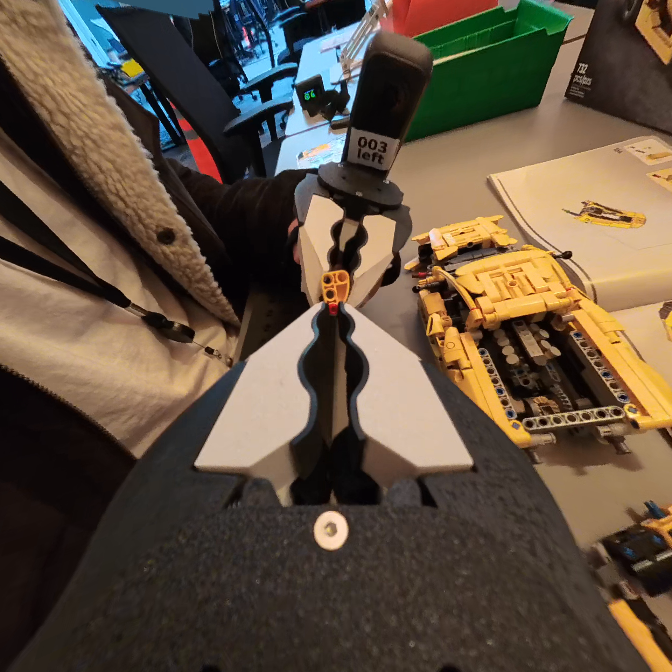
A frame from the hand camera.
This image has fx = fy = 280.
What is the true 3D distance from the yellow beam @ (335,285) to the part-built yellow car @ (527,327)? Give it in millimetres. 168 mm
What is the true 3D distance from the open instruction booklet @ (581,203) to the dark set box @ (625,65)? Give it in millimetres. 237 mm
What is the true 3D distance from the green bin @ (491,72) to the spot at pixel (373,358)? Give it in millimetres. 593 mm
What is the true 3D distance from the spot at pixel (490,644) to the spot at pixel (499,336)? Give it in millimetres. 216 mm
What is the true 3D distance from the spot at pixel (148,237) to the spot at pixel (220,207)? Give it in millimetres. 126 mm
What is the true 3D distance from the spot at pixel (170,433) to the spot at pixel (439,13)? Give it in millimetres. 1193 mm
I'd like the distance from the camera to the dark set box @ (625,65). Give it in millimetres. 375 mm
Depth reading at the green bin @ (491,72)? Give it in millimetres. 444 mm
